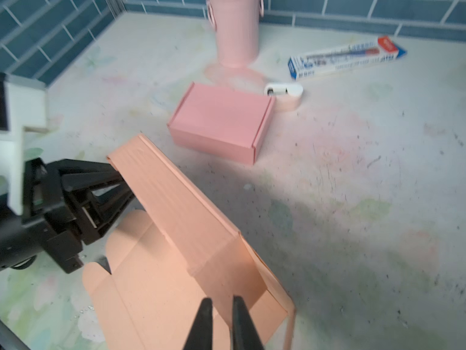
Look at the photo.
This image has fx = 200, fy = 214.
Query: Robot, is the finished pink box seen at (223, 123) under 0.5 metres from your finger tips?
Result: Yep.
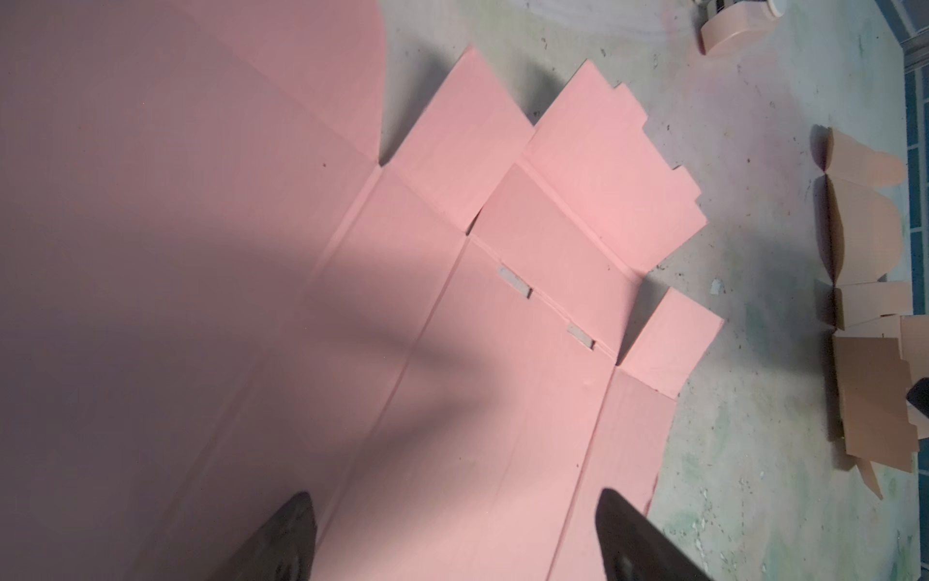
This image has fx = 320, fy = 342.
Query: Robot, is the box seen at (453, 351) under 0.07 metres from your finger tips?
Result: Yep.
